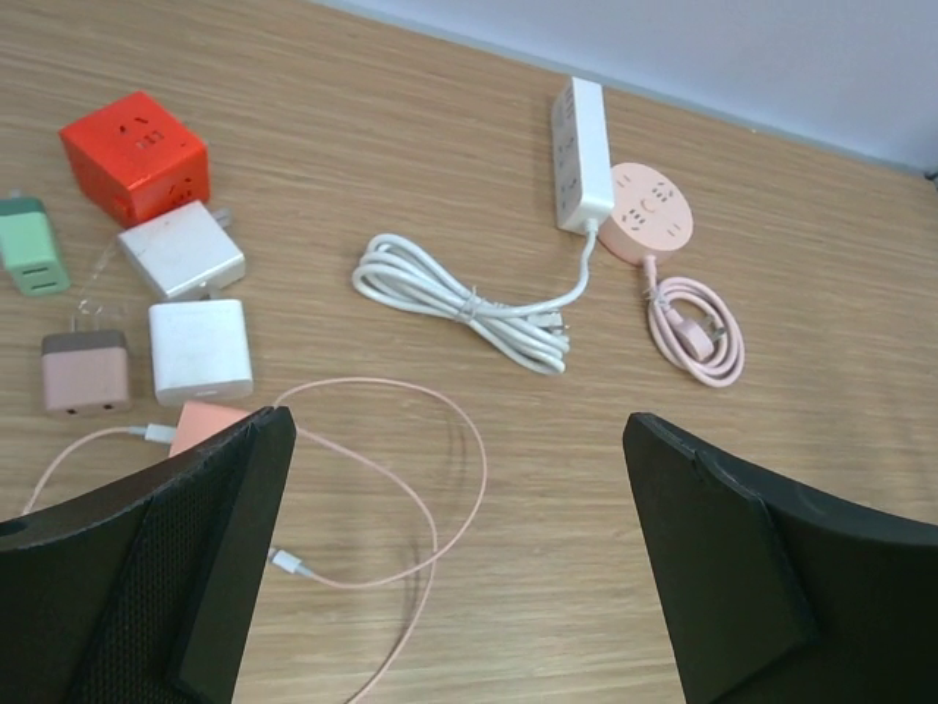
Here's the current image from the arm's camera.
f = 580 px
Which one is more distant from the lens: the green charger at <31, 253> or the socket at <584, 198>?
=> the socket
Wider than 4.4 centimeters? I mean the red box at <138, 162>.
=> yes
